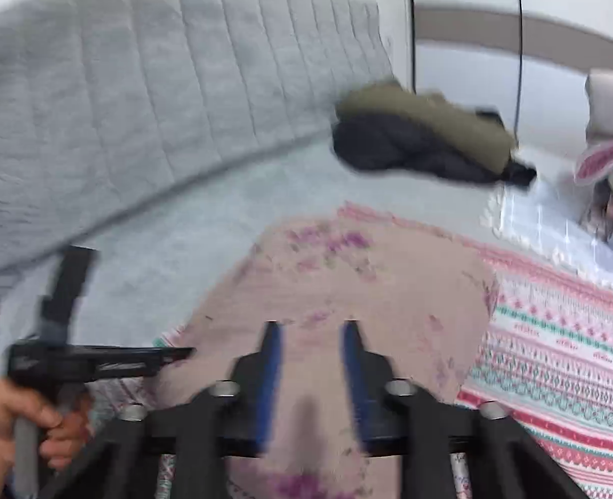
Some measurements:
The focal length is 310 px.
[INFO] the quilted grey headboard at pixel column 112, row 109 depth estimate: 516 mm.
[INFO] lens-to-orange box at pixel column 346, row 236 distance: No orange box in this image.
